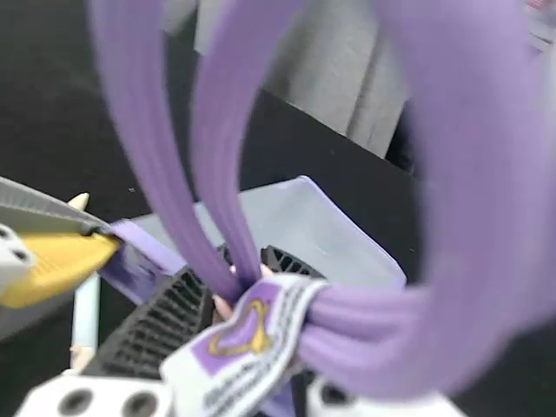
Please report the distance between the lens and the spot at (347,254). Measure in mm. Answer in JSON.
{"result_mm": 329}

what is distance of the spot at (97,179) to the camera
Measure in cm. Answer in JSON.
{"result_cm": 30.4}

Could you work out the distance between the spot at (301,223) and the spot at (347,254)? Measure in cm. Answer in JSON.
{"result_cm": 4.6}

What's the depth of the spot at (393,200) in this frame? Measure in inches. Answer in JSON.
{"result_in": 16.1}

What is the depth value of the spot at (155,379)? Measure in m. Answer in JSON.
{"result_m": 0.082}

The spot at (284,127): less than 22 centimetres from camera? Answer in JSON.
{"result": false}

